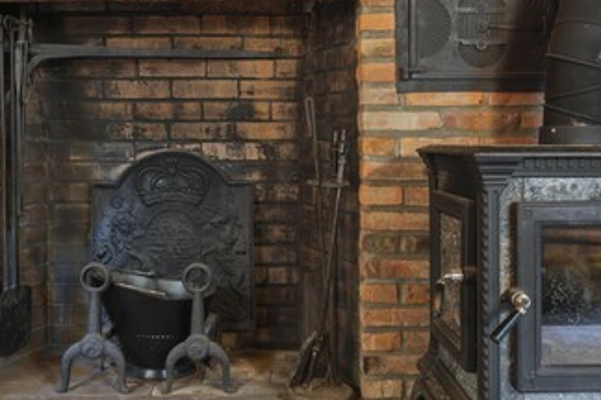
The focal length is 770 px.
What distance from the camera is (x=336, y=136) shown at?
8.48 feet

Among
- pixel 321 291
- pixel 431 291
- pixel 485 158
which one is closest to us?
pixel 485 158

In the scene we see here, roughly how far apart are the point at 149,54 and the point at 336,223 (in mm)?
969

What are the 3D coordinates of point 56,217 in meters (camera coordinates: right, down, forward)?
(-0.95, 0.07, 2.99)

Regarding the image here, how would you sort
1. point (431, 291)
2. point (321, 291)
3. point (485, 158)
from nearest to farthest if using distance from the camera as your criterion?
point (485, 158)
point (431, 291)
point (321, 291)

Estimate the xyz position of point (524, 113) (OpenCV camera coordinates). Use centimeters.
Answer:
(71, -27, 243)

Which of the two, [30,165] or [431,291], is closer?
[431,291]

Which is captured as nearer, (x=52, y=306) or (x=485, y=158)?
(x=485, y=158)

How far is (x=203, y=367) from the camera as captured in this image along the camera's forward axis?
108 inches

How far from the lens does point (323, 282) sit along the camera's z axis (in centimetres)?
269

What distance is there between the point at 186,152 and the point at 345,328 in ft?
2.94

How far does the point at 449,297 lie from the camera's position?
6.80ft

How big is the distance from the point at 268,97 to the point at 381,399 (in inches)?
46.9

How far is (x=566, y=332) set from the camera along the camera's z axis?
1.85 m

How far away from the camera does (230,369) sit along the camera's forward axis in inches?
108

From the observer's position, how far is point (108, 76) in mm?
2941

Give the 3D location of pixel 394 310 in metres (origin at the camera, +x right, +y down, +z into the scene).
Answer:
(0.29, 0.34, 2.47)

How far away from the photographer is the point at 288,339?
307 cm

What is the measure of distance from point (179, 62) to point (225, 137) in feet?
1.13

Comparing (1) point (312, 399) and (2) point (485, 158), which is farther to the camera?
(1) point (312, 399)

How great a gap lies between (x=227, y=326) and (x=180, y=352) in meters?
0.48

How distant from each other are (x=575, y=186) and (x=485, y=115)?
0.70 metres

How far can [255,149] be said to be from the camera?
117 inches
